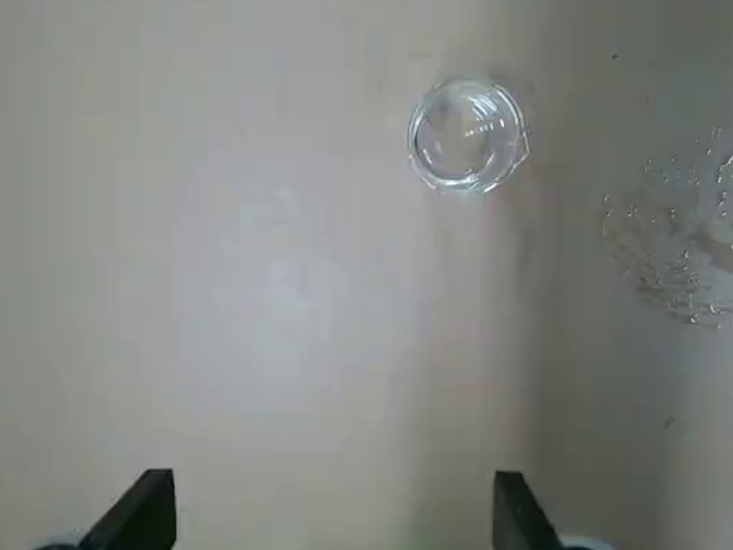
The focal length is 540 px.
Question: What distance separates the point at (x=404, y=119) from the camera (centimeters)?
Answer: The point at (x=404, y=119) sits about 55 cm away.

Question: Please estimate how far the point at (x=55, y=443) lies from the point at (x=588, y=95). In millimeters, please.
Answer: Looks like 732 mm.

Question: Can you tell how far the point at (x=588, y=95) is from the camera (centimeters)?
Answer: That's 53 cm.

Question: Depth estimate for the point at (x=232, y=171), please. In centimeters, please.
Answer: The depth is 57 cm.

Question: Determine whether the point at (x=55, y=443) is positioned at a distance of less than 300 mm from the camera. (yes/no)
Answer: no

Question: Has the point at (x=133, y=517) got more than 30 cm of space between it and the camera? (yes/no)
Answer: no

